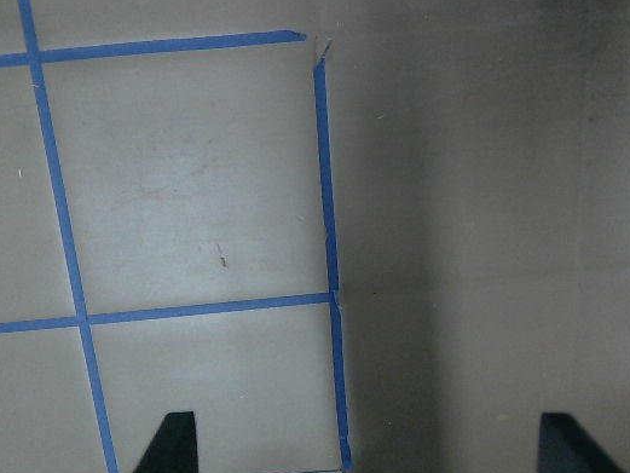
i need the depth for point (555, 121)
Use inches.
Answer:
20
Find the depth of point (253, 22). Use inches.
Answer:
19
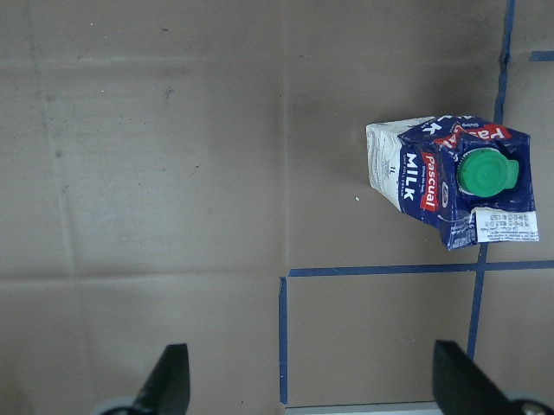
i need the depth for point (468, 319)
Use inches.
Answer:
20
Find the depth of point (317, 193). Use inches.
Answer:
18
